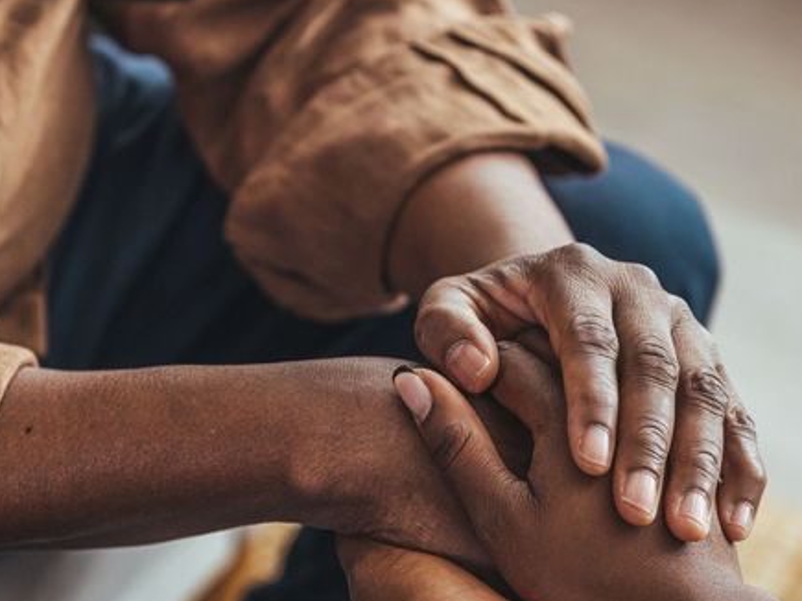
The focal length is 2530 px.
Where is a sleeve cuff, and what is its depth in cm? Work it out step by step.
Pixel: (393, 152)
Edge pixels: (246, 262), (559, 41)
Apparent span = √((559 − 246)² + (262 − 41)²) = 383 px
Actual span ≈ 14.0 cm
Depth = focal length × actual span / apparent span = 2530 × 14.0 / 383 = 92.5 cm
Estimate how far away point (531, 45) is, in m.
0.953
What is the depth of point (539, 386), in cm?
79.5
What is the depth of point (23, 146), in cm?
92.2
